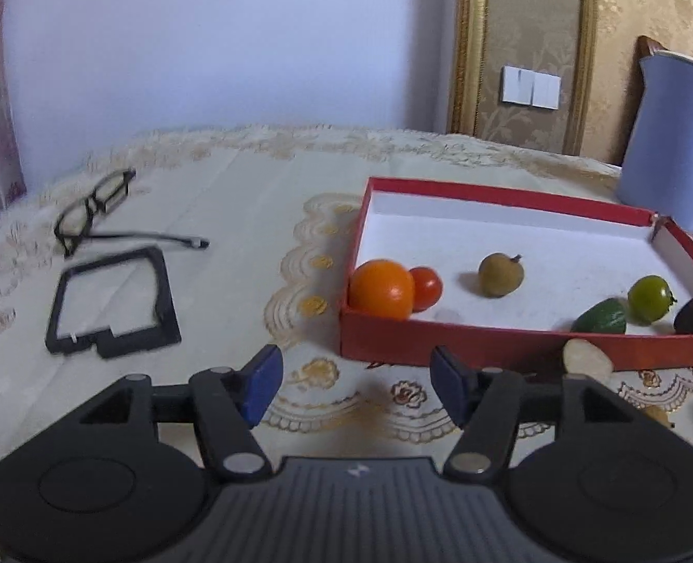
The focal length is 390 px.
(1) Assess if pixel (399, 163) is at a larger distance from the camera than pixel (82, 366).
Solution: yep
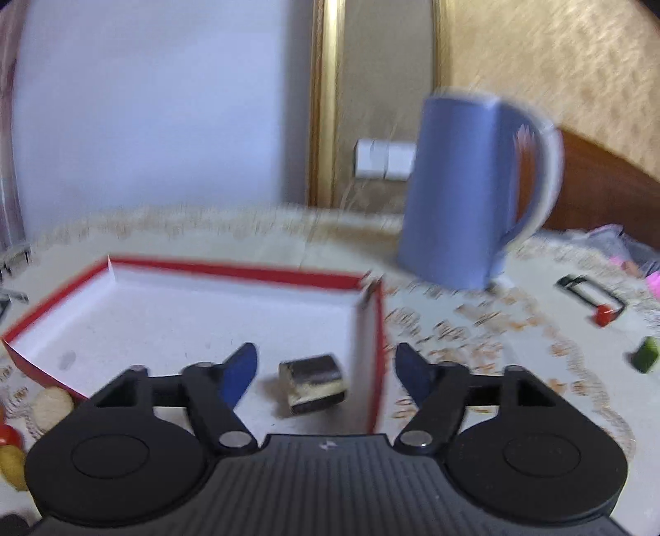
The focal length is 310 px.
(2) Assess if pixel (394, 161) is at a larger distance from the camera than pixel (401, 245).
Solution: yep
